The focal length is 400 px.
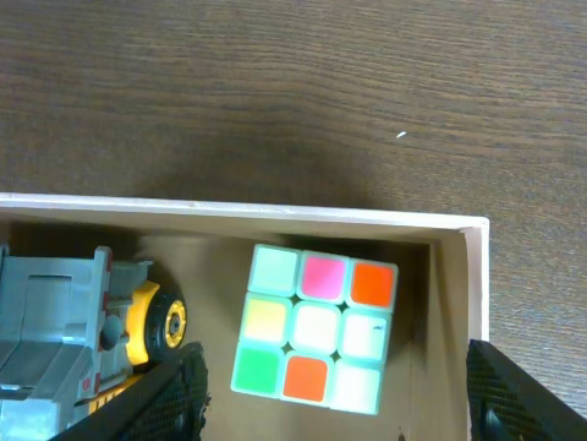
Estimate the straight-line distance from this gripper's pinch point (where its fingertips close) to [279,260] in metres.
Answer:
0.066

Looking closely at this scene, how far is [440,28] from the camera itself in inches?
8.77

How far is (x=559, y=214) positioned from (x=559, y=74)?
81mm

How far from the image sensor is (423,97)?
0.218m

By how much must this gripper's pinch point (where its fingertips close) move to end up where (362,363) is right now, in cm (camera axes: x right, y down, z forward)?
(1.9, 2.0, 5.5)

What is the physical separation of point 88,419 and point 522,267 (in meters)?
0.203

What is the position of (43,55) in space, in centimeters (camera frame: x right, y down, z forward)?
(-15.2, -10.0, 25.3)

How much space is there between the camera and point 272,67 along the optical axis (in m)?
0.232

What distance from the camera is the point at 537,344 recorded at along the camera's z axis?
192 millimetres

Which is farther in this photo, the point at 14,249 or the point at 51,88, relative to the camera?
the point at 51,88

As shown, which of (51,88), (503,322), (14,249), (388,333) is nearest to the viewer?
(388,333)

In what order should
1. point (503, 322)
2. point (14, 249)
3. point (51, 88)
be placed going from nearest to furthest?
point (14, 249) < point (503, 322) < point (51, 88)

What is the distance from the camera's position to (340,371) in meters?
0.150

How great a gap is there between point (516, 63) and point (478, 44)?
0.94 inches

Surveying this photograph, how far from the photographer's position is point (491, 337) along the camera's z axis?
19.6cm

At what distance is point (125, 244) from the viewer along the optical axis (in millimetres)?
224

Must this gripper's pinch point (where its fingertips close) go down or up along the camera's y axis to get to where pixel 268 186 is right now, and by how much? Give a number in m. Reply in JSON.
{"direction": "up", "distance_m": 0.053}

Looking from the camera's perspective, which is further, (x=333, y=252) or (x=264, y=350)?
(x=333, y=252)

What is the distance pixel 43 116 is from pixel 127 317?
0.146 metres

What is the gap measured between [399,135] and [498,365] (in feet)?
0.527

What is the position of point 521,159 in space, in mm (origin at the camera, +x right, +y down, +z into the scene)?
(125, -33, 206)

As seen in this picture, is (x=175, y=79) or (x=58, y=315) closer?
(x=58, y=315)

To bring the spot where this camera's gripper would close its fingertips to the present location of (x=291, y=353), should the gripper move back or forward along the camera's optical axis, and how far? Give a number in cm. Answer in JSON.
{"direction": "forward", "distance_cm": 5.8}

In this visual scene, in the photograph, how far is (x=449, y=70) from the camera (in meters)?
0.218

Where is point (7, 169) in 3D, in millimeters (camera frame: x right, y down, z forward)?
(-166, -30, 244)

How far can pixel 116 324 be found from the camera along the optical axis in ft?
0.556

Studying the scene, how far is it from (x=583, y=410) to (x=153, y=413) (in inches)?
8.40
